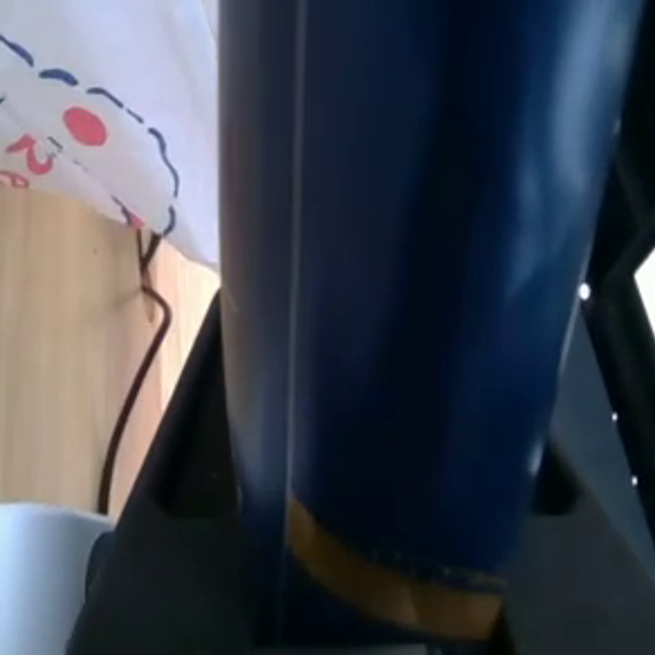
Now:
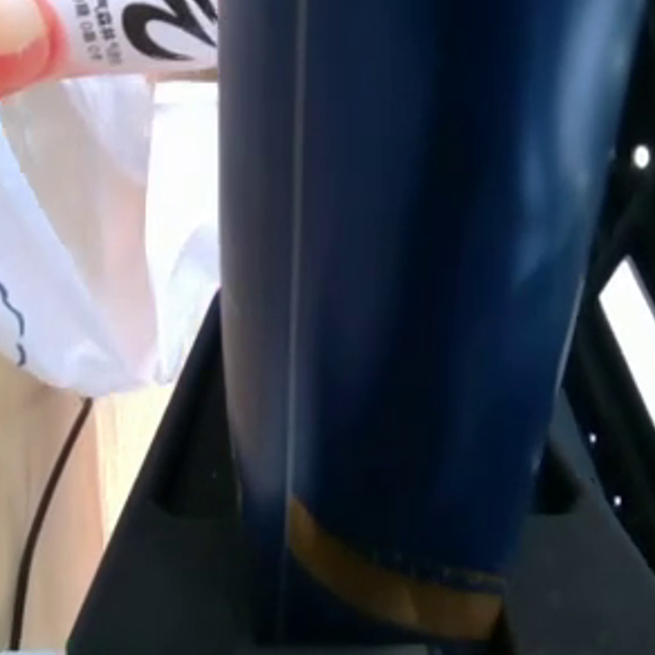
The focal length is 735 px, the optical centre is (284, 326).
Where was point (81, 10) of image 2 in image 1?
out of view
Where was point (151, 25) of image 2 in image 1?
out of view
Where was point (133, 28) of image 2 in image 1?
out of view
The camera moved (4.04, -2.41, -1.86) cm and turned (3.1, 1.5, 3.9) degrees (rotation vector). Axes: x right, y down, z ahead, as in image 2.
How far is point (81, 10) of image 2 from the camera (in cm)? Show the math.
Match in image 1: out of view, so can't triangulate
Estimated depth ≈ 27.7 cm
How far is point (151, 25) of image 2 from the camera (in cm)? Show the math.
Match in image 1: out of view, so can't triangulate
Estimated depth ≈ 28.3 cm
